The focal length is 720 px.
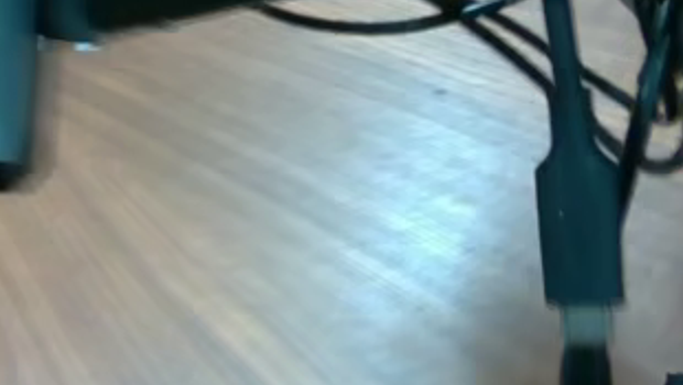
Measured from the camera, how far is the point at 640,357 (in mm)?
231

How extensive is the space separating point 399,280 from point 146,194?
162 mm

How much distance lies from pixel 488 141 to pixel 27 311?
259 millimetres

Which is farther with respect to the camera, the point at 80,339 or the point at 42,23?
the point at 80,339

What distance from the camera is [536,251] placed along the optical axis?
0.264m

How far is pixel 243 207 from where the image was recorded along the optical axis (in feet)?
1.123

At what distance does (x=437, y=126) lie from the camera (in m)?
0.310

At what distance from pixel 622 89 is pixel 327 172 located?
0.130 metres

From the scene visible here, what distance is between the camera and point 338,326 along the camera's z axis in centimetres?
28.9

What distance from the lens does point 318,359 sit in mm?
286

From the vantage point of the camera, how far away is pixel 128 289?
35.4 cm

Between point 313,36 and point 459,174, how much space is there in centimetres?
12.8

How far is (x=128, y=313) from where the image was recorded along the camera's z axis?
1.138 feet

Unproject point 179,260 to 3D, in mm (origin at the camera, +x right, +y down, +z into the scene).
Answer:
(-78, 33, 347)

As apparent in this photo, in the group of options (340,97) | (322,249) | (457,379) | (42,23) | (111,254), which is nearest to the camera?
(42,23)

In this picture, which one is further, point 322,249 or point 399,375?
point 322,249

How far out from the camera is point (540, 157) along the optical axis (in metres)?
0.280

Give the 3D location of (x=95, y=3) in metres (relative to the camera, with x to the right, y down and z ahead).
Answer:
(-0.030, -0.023, 0.085)

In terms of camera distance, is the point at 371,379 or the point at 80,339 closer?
the point at 371,379

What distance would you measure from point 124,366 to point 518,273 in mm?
186

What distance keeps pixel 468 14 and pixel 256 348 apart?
0.178m

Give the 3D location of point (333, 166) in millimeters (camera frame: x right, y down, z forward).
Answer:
(-4, -12, 328)

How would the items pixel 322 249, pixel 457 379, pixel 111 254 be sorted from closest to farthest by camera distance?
pixel 457 379 < pixel 322 249 < pixel 111 254
